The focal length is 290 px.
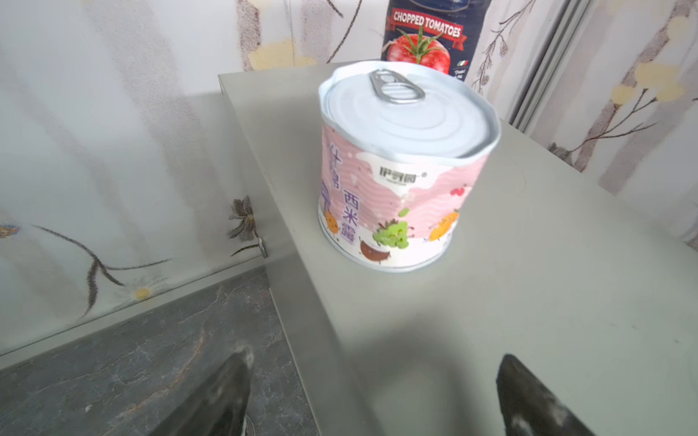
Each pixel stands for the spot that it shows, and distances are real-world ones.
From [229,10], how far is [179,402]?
45.6cm

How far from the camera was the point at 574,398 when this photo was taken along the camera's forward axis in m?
0.10

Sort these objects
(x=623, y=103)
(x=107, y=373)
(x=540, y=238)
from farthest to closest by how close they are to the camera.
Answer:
(x=623, y=103)
(x=107, y=373)
(x=540, y=238)

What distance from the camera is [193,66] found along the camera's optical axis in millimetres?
341

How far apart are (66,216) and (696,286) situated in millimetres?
582

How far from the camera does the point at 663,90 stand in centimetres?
47.2

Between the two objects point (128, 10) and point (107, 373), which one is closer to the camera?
point (128, 10)

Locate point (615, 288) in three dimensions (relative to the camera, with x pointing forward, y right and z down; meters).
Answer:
(0.134, 0.134, 0.033)

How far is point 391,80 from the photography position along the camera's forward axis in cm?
12.7

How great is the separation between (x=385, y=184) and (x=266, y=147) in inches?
4.51

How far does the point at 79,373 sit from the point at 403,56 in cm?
54.5

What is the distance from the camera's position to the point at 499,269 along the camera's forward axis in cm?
13.8

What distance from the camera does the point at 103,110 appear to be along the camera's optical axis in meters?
0.33

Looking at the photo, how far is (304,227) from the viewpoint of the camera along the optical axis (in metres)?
0.15

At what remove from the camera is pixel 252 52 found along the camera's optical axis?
36.0 centimetres

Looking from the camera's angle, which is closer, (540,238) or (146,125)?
(540,238)

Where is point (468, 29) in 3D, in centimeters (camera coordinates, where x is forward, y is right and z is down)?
(18.7, 8.4, -12.4)

